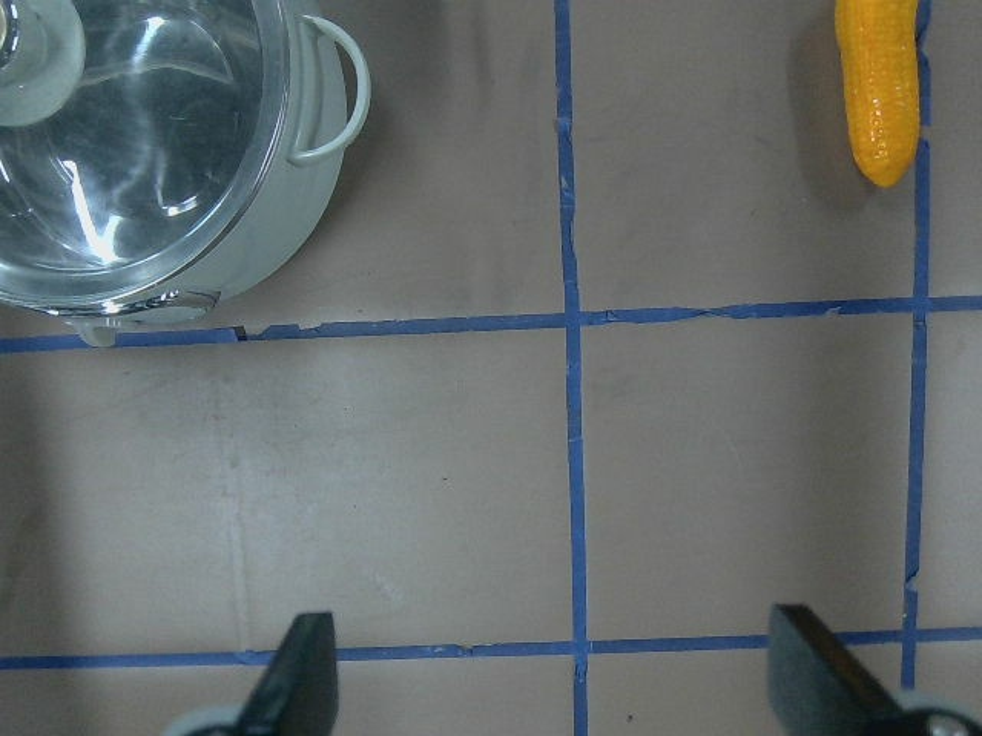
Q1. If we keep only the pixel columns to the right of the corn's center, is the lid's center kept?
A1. no

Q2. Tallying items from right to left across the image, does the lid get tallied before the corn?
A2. no

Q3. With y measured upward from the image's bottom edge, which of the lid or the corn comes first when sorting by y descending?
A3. the corn

